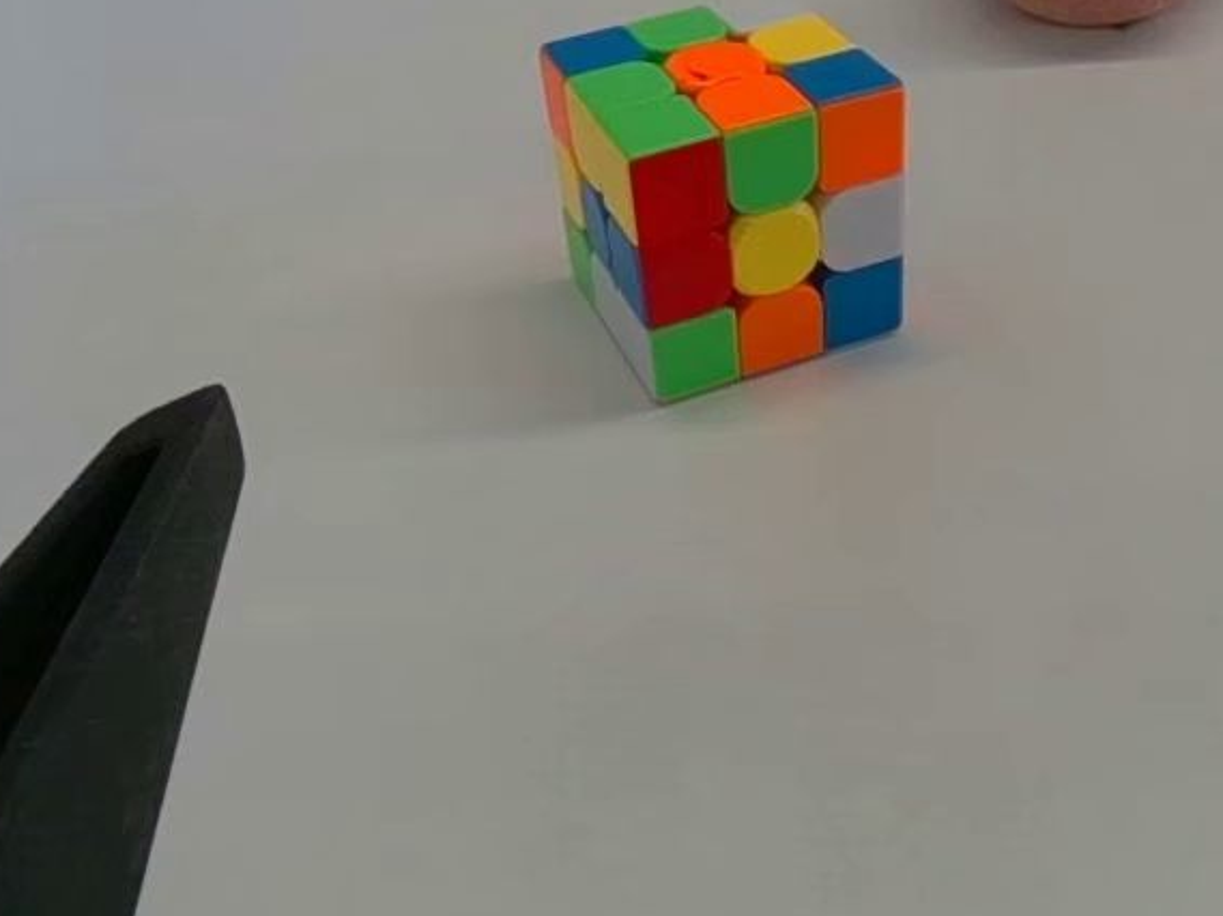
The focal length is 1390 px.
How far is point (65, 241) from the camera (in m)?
0.362
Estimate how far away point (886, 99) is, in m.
0.255
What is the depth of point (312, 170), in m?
0.377
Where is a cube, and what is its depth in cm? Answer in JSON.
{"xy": [727, 132], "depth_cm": 24.9}
